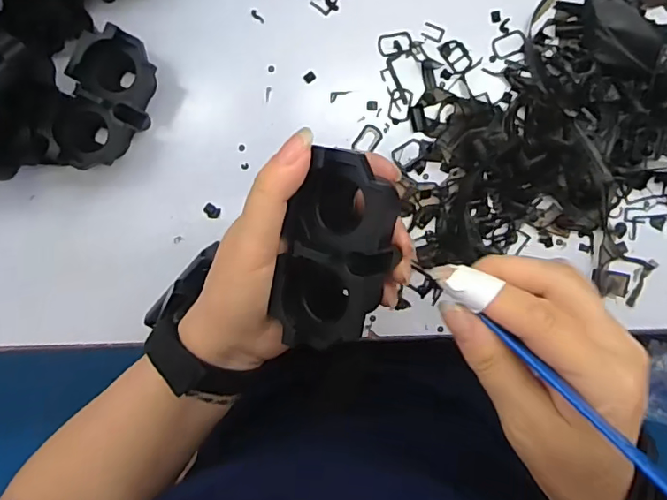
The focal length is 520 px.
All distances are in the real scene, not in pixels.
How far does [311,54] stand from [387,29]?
0.060m

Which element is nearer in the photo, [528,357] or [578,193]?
[528,357]

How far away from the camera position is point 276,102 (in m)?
0.396

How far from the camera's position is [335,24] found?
0.390m

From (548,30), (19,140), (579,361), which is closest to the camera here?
(579,361)

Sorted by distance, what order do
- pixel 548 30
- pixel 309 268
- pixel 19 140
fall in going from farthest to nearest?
pixel 548 30, pixel 19 140, pixel 309 268

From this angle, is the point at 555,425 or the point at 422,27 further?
the point at 422,27

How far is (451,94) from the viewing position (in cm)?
39.0

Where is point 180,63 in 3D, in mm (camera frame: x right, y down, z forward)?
(-118, -144, 399)

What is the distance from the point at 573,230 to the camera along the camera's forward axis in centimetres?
39.0

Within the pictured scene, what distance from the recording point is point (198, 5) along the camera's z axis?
0.393 metres

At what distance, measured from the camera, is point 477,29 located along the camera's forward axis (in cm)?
38.7

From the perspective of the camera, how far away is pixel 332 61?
0.393 metres

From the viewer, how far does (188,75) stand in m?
0.401

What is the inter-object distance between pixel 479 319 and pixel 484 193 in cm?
19.4

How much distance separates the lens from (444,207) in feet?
1.284

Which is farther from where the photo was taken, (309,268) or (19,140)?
(19,140)

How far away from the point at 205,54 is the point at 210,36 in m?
0.013

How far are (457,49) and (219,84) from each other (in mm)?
182

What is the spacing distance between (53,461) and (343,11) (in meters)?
0.367

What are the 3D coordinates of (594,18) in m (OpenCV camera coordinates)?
(0.181, -0.161, 0.359)

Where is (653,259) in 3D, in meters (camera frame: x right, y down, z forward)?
(0.241, 0.007, 0.390)

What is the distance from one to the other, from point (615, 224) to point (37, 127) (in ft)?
1.380
